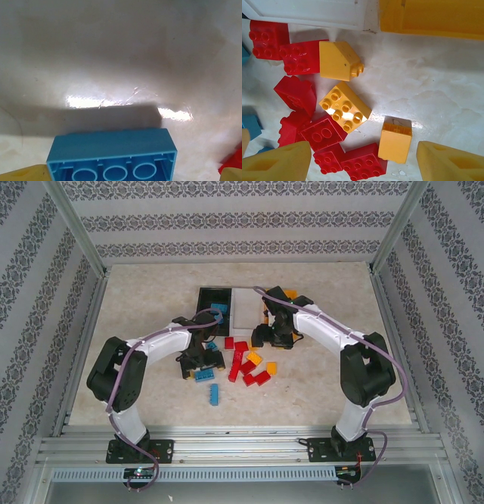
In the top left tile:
Input: how much sideways and how much vertical for the gripper to target the light blue brick at pixel [111, 162]
Use centimetres.
Output: Shift it 1.3 cm to the left and 0.4 cm up.
